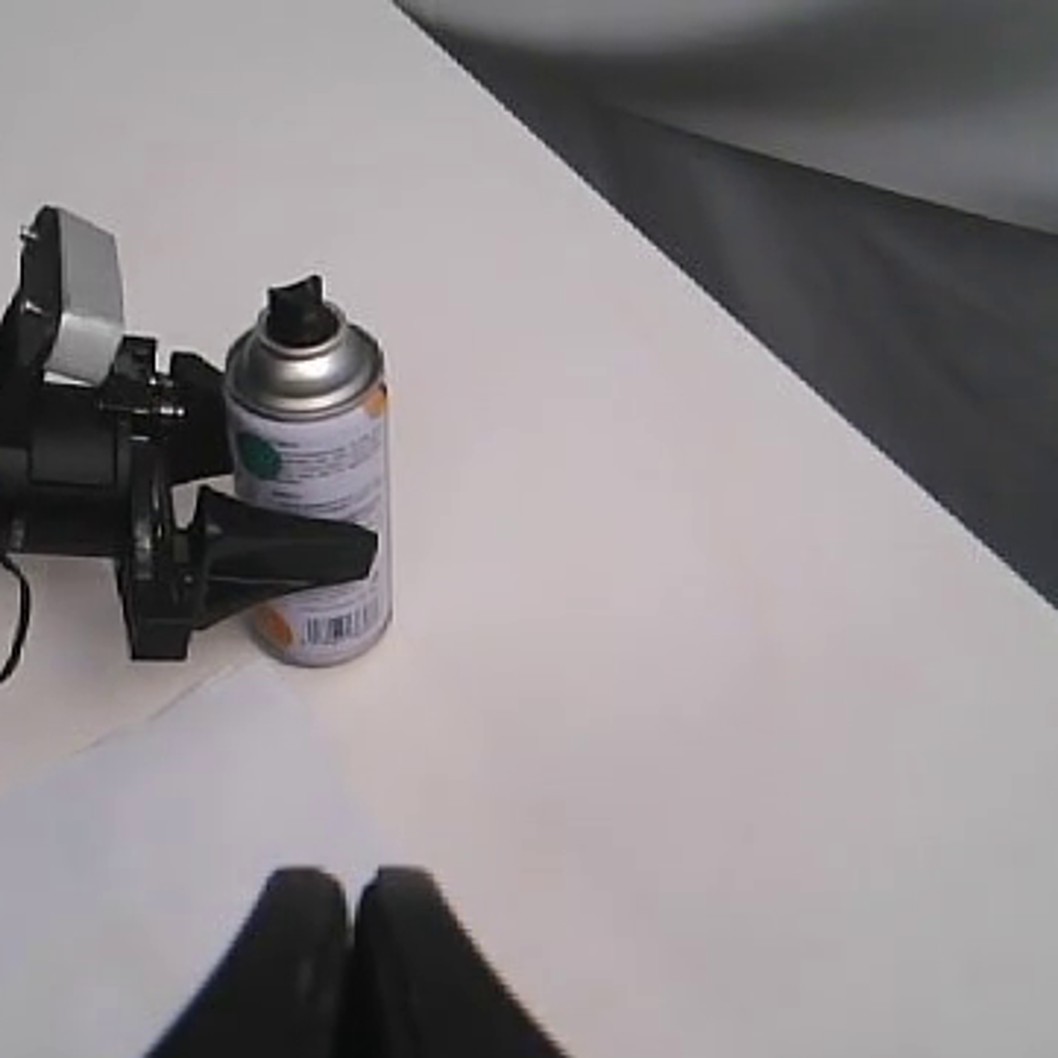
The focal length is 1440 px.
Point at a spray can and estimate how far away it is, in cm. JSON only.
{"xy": [309, 402], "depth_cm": 48.1}
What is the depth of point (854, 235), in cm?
99.0
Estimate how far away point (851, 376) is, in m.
1.051
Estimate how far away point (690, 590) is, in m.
0.599
